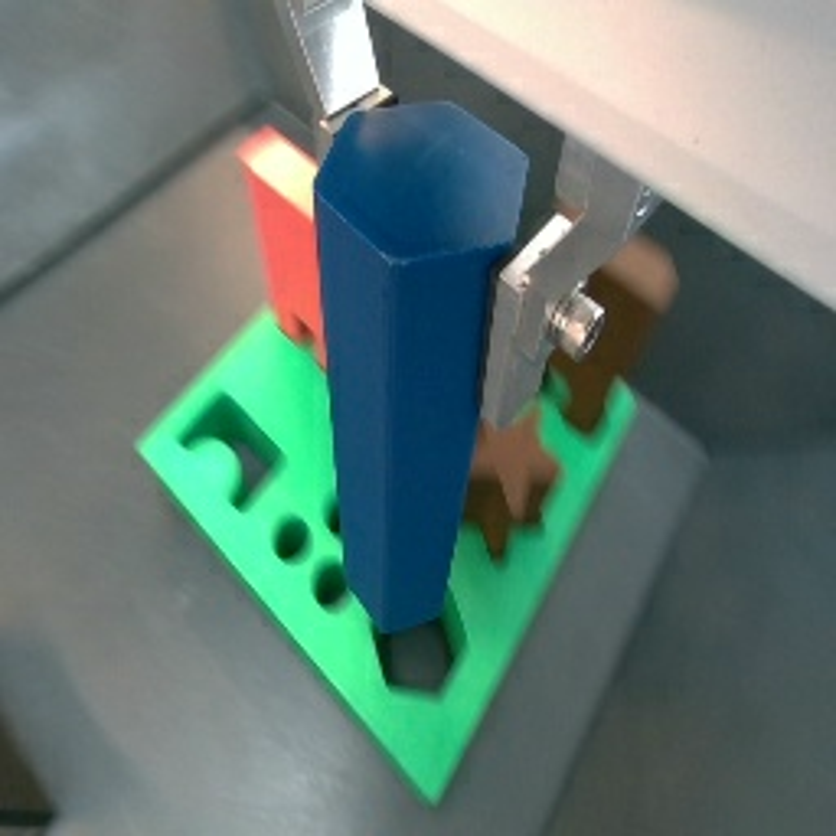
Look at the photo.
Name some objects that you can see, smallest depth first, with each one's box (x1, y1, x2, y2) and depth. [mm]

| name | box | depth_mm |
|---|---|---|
| brown star block | [549, 235, 679, 431] | 247 |
| brown star block | [464, 408, 558, 558] | 259 |
| red block | [238, 127, 327, 366] | 266 |
| green shape sorting board | [137, 310, 634, 803] | 365 |

